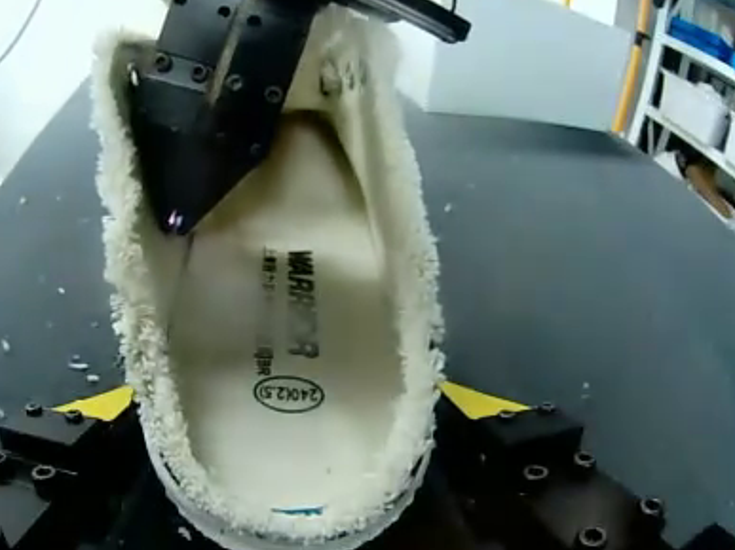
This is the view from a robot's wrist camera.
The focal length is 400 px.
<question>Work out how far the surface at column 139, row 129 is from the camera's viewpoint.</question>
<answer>104 mm</answer>
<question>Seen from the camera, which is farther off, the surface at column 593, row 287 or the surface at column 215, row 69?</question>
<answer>the surface at column 593, row 287</answer>
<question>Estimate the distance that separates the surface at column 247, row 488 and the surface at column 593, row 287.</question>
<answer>193 mm</answer>
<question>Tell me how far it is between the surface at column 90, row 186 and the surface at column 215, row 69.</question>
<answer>155 mm</answer>
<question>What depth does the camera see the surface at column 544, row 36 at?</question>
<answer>342 mm</answer>
